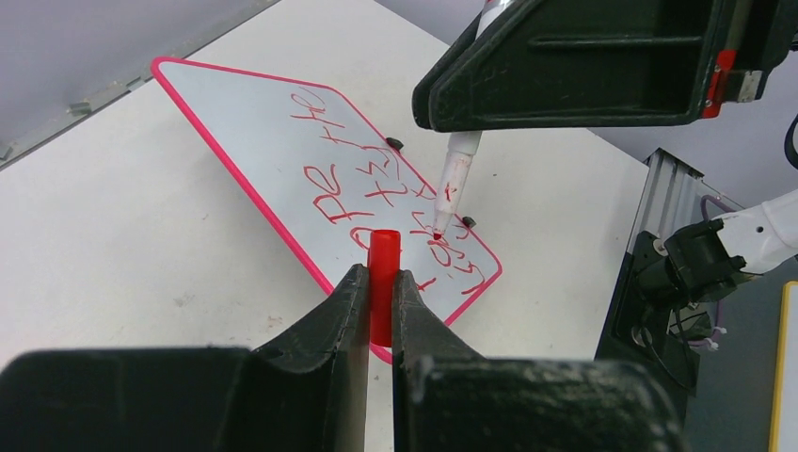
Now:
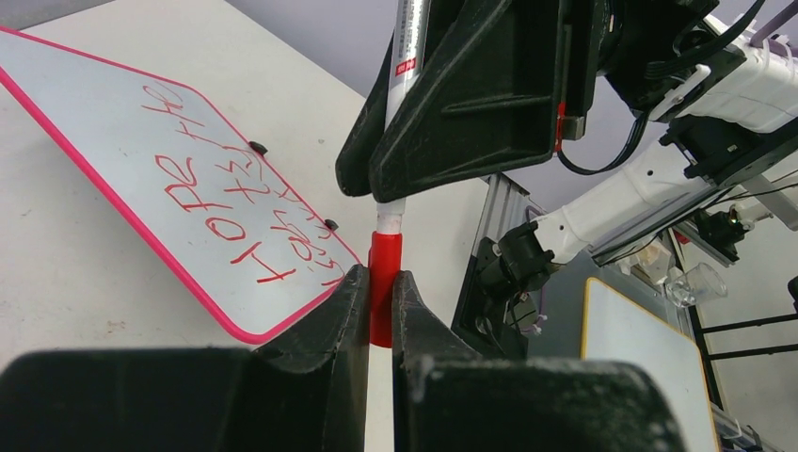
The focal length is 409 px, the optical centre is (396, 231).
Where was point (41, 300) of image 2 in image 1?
[218, 296]
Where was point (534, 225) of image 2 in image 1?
[717, 224]
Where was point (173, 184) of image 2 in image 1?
[320, 195]
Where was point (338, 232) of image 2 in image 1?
[475, 229]
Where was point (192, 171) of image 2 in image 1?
[336, 179]
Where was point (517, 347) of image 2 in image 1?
[684, 363]
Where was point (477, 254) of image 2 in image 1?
[633, 251]
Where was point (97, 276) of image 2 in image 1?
[259, 274]
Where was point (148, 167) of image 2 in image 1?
[298, 180]
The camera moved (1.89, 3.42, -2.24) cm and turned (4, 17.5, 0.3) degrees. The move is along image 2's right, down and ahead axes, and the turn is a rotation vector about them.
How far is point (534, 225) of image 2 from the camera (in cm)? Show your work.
Match in image 1: (717, 224)
Lens distortion: small
Corrected for the turn = (717, 224) rotated by (-4, -17.5, -0.3) degrees = (550, 250)
Parallax in y = 250 − 225 = 25 px
Pixels from centre = 250 − 231 = 19 px
Depth = (focal length × move down − pixels from centre × move ahead) ÷ parallax = (409 × 3.42 − 19 × (-2.24)) ÷ 25 = (1398.78 − (-42.56)) ÷ 25 = 1441.34 ÷ 25 = 57.7 cm
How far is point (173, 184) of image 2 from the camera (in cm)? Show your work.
Match in image 1: (320, 195)
Lens distortion: small
Corrected for the turn = (320, 195) rotated by (-4, -17.5, -0.3) degrees = (179, 222)
Parallax in y = 222 − 184 = 38 px
Pixels from centre = 222 − 231 = -9 px
Depth = (focal length × move down − pixels from centre × move ahead) ÷ parallax = (409 × 3.42 − (-9) × (-2.24)) ÷ 38 = (1398.78 − 20.16) ÷ 38 = 1378.62 ÷ 38 = 36.3 cm
